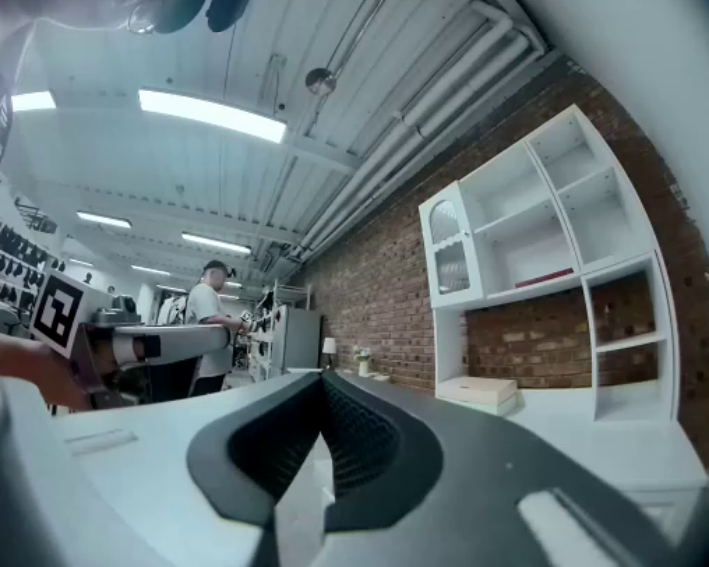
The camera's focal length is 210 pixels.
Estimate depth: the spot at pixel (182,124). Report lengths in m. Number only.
1.39
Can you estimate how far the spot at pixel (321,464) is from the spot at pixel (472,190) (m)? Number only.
2.27
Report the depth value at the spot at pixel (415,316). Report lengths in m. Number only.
1.68
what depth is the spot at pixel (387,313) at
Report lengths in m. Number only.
1.98
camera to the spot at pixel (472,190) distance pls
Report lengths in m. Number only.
1.13
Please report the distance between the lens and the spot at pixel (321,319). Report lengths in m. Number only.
3.21
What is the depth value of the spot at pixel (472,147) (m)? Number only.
1.34
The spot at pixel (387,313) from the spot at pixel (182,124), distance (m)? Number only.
2.82
